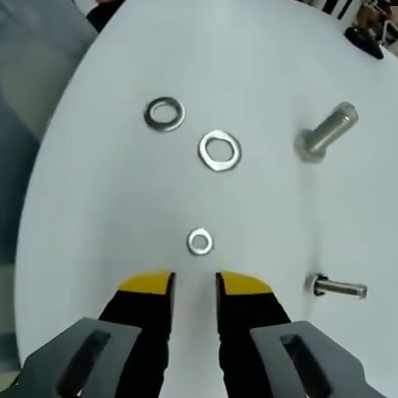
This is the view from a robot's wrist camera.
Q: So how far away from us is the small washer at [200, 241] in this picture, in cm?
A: about 15.0 cm
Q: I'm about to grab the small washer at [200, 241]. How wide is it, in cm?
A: about 1.9 cm
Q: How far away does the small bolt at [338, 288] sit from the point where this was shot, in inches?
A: about 4.2 in
